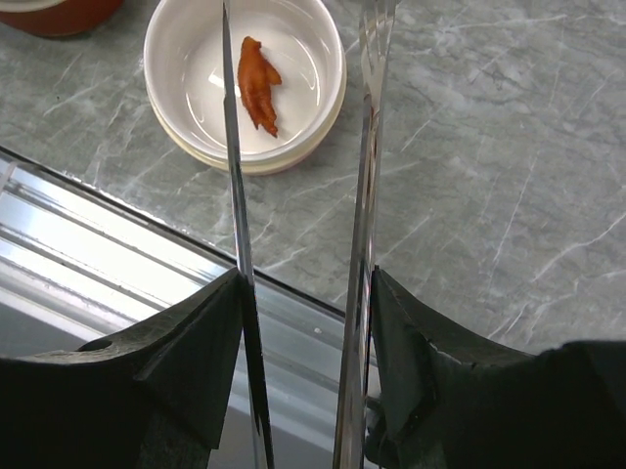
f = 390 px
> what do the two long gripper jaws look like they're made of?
shiny metal
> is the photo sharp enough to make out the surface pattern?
Yes, it's reasonably sharp and the veining is clear, though there is some glare on shiny parts.
> Is the gap between the camera and the spot at <107, 426> smaller than 30 mm?
No.
> What distance separates the spot at <215, 199> from the camera (millimetres)?
About 266 mm.
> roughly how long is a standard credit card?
about 8.6 cm
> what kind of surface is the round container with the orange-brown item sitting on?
It's on a grey, marble-look surface with pale veins.
> Of the two, the spot at <310, 453> and the bowl located at <323, 106>, which is closest to the camera?
The bowl located at <323, 106>.
> What's the camera depth reading for the spot at <23, 257> (millimetres)?
About 257 mm.
